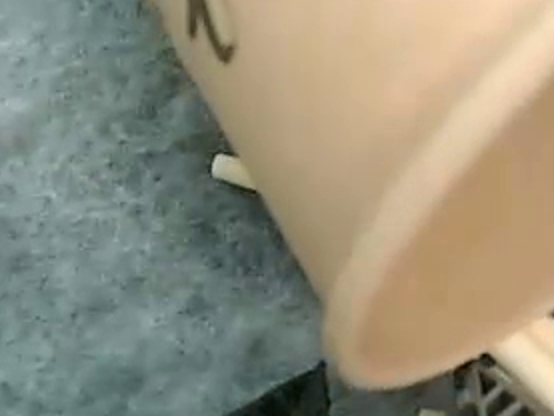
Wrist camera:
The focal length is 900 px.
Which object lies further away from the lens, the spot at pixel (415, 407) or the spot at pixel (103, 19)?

the spot at pixel (103, 19)

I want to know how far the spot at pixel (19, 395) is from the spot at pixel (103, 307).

1.9 centimeters

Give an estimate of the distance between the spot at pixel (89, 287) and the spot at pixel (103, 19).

4.3 centimeters

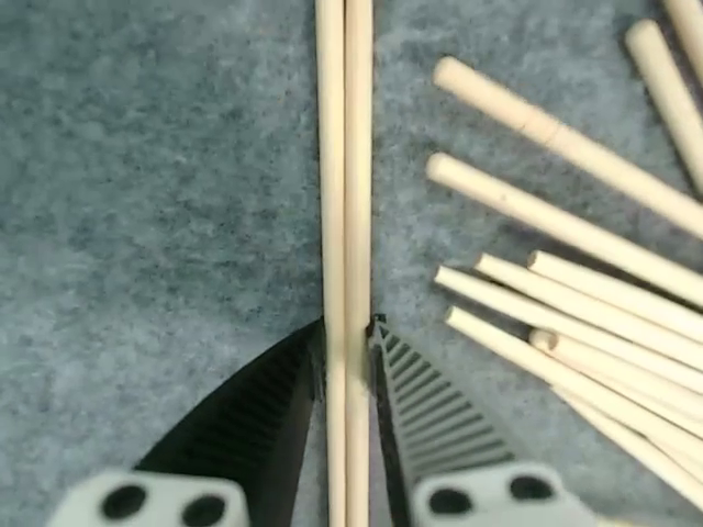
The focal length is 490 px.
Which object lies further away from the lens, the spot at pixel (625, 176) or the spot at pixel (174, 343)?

the spot at pixel (174, 343)

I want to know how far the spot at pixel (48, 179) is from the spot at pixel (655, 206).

13.4 centimeters

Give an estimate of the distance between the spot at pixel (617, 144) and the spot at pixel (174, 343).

11.2 centimeters

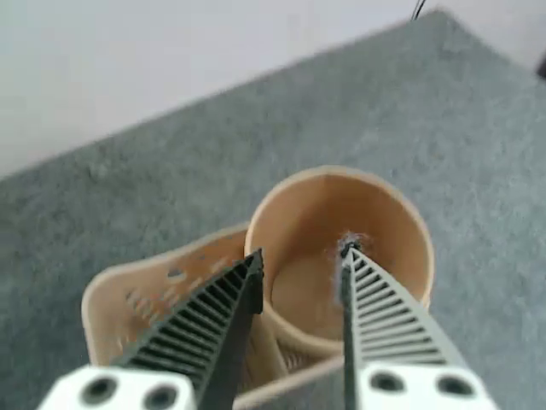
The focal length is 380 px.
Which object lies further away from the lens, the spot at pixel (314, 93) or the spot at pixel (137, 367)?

the spot at pixel (314, 93)

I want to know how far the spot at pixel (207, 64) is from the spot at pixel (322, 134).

15.0 centimeters

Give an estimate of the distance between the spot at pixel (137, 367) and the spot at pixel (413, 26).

60.2 centimeters

